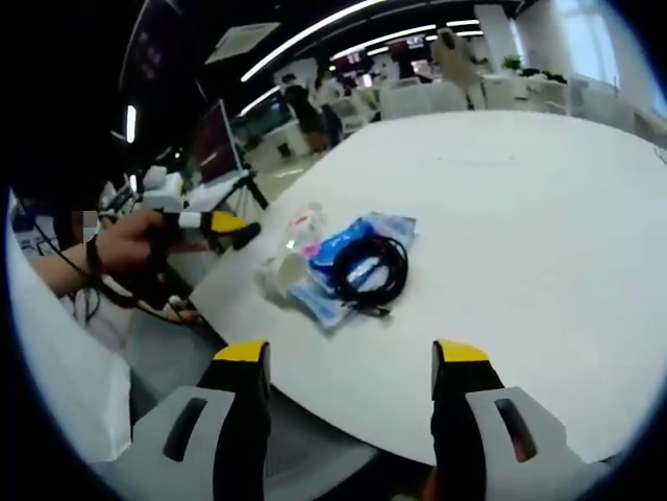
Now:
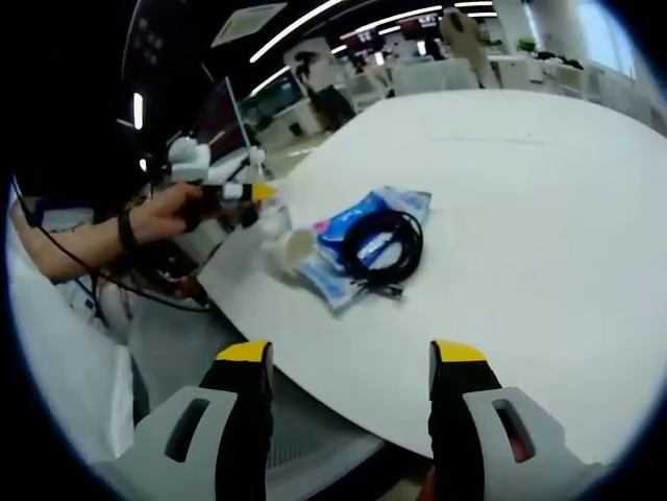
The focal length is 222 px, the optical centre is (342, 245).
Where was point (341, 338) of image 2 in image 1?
[333, 356]
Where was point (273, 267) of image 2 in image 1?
[266, 289]
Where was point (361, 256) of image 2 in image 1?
[350, 279]
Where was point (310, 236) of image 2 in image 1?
[301, 260]
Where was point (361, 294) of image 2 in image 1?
[350, 315]
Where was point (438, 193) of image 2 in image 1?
[422, 217]
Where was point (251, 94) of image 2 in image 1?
[241, 113]
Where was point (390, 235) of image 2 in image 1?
[377, 259]
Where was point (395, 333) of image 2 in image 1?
[384, 350]
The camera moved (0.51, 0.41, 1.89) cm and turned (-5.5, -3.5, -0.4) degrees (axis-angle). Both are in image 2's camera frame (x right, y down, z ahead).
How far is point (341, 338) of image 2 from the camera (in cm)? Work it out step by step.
Same point in image 1: (333, 356)
Lens distortion: too large to triangulate
Depth by eye ≈ 23.7 cm
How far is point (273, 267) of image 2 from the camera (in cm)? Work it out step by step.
Same point in image 1: (266, 289)
Lens distortion: small
With the camera's turn undone = (266, 289) rotated by (5.5, 3.5, 0.4) degrees = (282, 266)
Shift in x = 282 - 273 = 9 px, too small to triangulate
Depth by eye ≈ 38.3 cm
